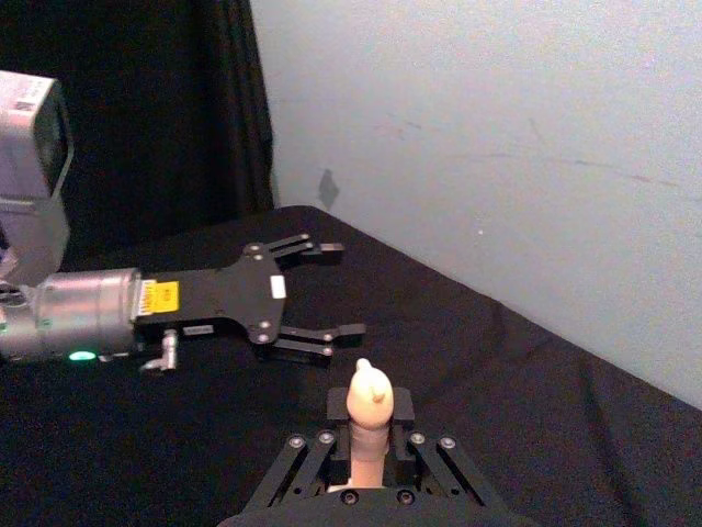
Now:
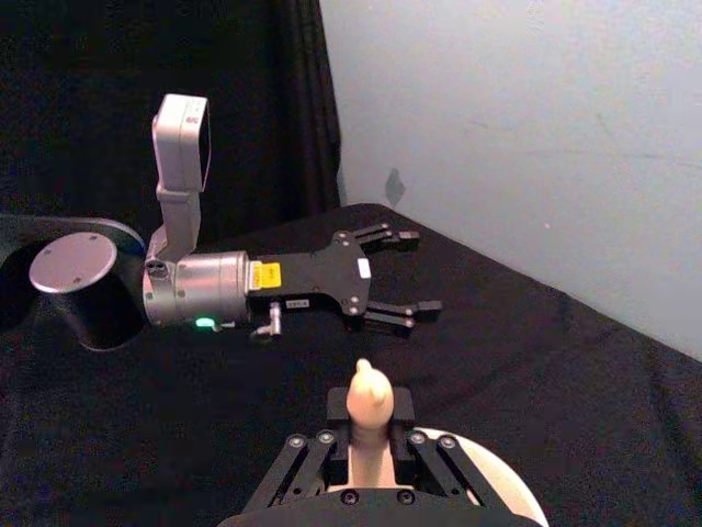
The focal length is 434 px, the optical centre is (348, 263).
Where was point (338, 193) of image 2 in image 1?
[271, 194]
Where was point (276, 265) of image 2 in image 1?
[174, 284]
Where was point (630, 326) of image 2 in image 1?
[562, 335]
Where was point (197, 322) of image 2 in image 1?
[72, 355]
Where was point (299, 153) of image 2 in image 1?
[227, 151]
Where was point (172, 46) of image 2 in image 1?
[75, 28]
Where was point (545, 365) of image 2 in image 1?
[480, 381]
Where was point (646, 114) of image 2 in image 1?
[576, 119]
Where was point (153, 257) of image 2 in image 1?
[2, 280]
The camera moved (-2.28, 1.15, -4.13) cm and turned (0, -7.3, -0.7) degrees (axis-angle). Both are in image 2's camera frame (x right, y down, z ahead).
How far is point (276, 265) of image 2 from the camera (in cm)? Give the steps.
In image 1: (174, 284)
Lens distortion: small
With the camera's turn undone = (174, 284) rotated by (0, 7.3, 0.7) degrees = (235, 281)
Shift in x = 235 - 276 = -41 px
Pixels from centre = 235 - 348 = -113 px
Depth = (focal length · move right - pixels from centre · move ahead) / shift = (434 · (-2.28) - (-113) · (-4.13)) / (-41) = (-989.52 - 466.69) / (-41) = -1456.21 / (-41) = 35.5 cm
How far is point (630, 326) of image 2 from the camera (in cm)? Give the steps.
In image 1: (562, 335)
Lens distortion: small
With the camera's turn undone = (562, 335) rotated by (0, 7.3, 0.7) degrees = (635, 344)
Shift in y = 344 - 326 = 18 px
Pixels from centre = 344 - 263 = 81 px
Depth = (focal length · move down - pixels from centre · move ahead) / shift = (434 · 1.15 - 81 · (-4.13)) / 18 = (499.1 - (-334.53)) / 18 = 833.63 / 18 = 46.3 cm
